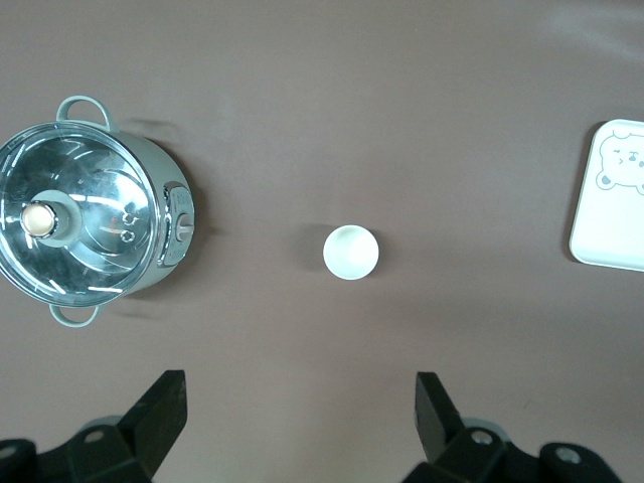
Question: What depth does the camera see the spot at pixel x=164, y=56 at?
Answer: 23.8 inches

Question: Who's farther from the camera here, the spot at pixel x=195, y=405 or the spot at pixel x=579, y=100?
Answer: The spot at pixel x=195, y=405

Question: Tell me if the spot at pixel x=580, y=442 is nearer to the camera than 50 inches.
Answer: Yes

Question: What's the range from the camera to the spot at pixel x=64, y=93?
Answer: 24.4 inches

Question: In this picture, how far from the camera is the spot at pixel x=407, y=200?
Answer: 24.4 inches

